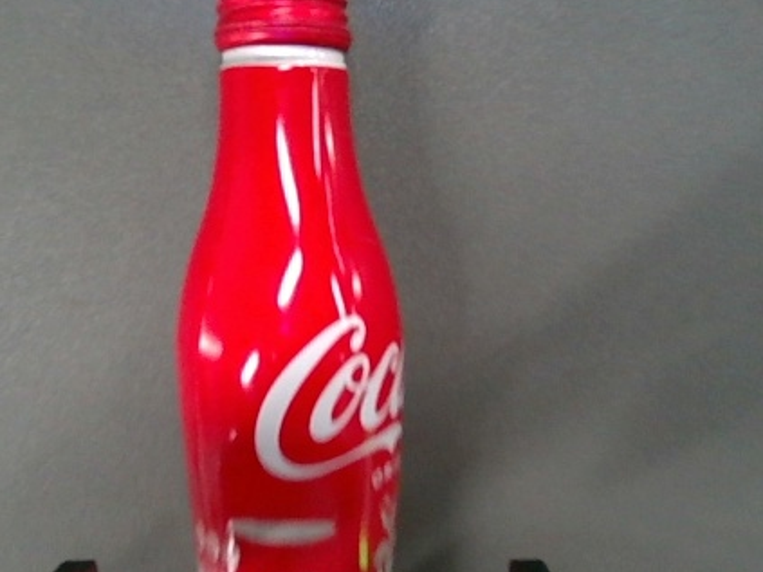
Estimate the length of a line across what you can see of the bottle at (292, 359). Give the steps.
Physical size ~ 4.4 cm
Endpoints: (179, 359), (401, 359)
Size in pixels = 401 - 179 = 222 px
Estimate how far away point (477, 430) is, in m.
0.188
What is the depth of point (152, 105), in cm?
17.1
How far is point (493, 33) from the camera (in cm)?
16.6
